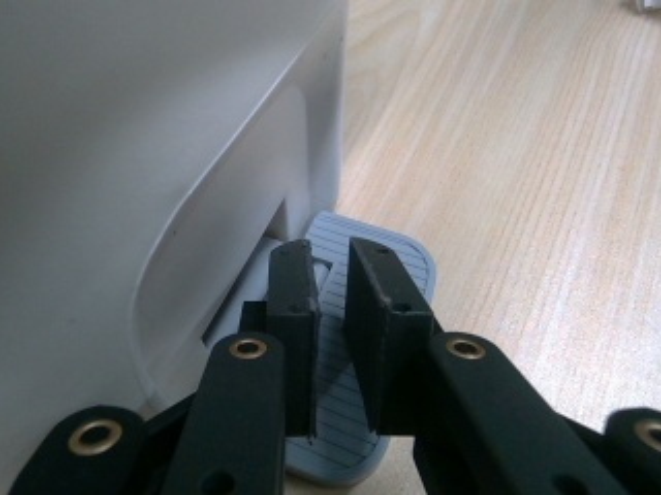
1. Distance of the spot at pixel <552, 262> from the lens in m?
0.135 meters
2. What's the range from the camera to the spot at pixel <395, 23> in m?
0.223 meters
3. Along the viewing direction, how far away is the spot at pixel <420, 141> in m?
0.169 meters
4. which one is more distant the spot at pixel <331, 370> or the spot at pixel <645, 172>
the spot at pixel <645, 172>
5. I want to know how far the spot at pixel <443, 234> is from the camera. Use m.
0.143 meters
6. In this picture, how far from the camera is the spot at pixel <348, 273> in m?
0.101 meters
